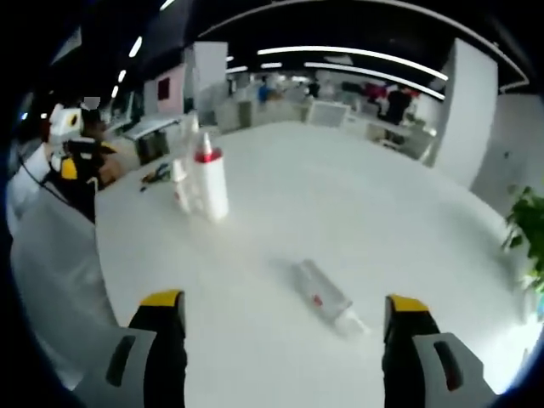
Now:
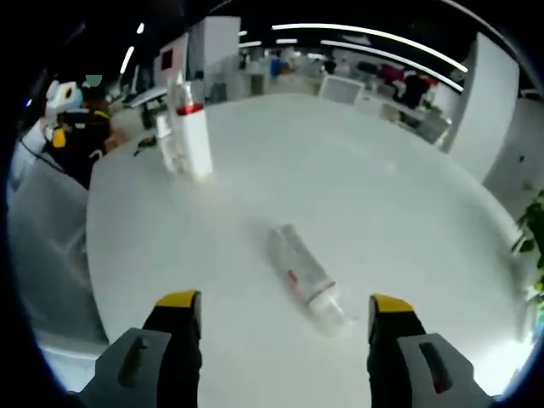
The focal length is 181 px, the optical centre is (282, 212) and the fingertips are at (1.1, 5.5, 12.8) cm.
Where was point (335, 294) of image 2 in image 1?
[354, 310]
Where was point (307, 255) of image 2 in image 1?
[328, 283]
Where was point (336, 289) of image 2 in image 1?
[354, 306]
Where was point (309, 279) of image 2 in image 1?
[333, 301]
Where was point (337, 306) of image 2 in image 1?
[357, 319]
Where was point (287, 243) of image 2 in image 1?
[310, 275]
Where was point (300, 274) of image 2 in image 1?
[325, 298]
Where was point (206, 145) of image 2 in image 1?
[224, 191]
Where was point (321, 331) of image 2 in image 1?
[346, 342]
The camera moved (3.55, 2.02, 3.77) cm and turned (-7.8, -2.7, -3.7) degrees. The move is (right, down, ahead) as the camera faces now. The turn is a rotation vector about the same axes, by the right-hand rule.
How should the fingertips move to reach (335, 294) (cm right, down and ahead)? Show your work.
Same point in image 1: (354, 310)
Lens distortion: too large to triangulate
Depth ≈ 14.8 cm
Right of the camera ≈ 4.7 cm
Down from the camera ≈ 7.5 cm
Offset = (right, down, depth) - fingertips = (4.7, 7.5, 14.8) - (1.1, 5.5, 12.8) = (3.6, 2.0, 2.0) cm
If I closed now, would that point be between the fingertips? no
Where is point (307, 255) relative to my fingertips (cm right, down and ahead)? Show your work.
Same point in image 1: (328, 283)
Lens distortion: too large to triangulate
Depth ≈ 16.7 cm
Right of the camera = (x - centre x) · depth / focal length = (307 - 282) · 16.7 / 181 = 2.3 cm
Down from the camera = (y - centre y) · depth / focal length = (255 - 212) · 16.7 / 181 = 4.0 cm
Offset = (right, down, depth) - fingertips = (2.3, 4.0, 16.7) - (1.1, 5.5, 12.8) = (1.2, -1.5, 3.9) cm
If I closed now, would that point be between the fingertips? no
